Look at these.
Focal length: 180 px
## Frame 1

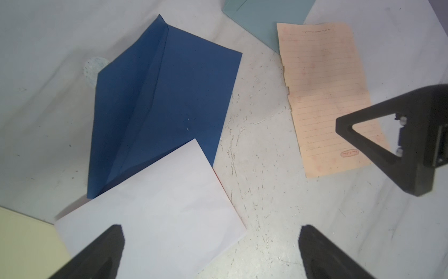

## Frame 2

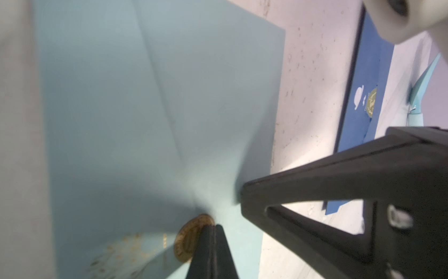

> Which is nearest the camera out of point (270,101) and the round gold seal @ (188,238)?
The round gold seal @ (188,238)
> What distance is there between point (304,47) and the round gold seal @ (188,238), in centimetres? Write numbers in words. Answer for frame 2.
Thirteen centimetres
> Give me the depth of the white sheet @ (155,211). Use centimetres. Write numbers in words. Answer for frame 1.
Twenty centimetres
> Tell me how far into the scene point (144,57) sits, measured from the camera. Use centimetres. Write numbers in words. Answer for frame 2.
Six centimetres
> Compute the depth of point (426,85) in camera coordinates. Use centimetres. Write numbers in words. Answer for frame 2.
Thirty-three centimetres
